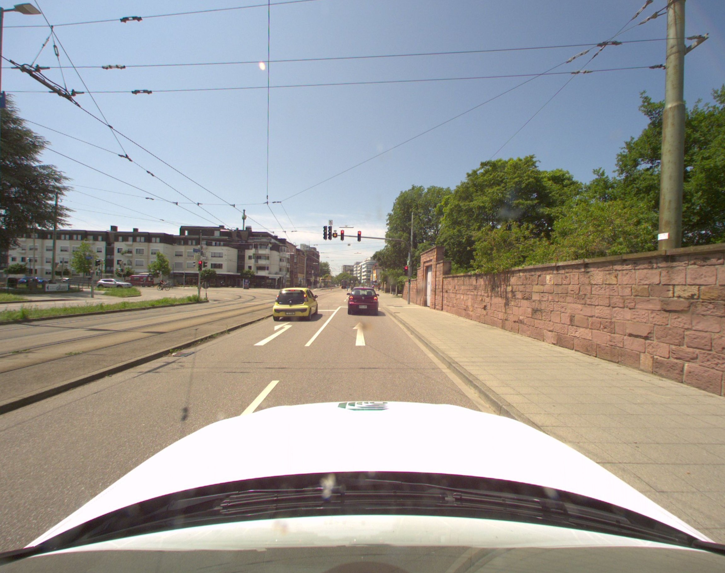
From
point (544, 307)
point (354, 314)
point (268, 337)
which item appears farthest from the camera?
point (354, 314)

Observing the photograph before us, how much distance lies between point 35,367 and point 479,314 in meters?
12.3

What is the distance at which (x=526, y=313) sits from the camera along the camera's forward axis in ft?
28.4

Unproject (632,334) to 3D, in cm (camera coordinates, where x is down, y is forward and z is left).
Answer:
(81, 529, -462)

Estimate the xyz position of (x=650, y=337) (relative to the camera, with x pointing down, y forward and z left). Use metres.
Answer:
(0.81, 4.98, -4.62)

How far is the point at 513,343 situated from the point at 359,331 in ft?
15.5

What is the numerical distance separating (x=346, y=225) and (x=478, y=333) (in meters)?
28.2

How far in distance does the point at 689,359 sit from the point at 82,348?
11168mm

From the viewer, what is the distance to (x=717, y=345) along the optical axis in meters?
4.04

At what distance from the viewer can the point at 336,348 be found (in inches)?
296

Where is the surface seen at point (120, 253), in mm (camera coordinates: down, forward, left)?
(-7561, 70696, 56595)

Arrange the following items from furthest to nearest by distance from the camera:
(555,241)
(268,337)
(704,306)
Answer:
(555,241) > (268,337) > (704,306)

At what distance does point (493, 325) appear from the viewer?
10668 millimetres

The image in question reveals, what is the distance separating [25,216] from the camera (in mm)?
28627

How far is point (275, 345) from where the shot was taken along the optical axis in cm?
789

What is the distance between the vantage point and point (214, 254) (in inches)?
2969

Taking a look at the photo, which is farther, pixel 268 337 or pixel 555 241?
pixel 555 241

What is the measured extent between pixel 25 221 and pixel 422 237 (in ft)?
136

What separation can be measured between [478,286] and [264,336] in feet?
27.1

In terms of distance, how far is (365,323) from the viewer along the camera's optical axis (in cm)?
1225

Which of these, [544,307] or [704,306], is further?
[544,307]

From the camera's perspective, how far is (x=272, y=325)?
11.9 m

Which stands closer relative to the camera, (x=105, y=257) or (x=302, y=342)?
(x=302, y=342)
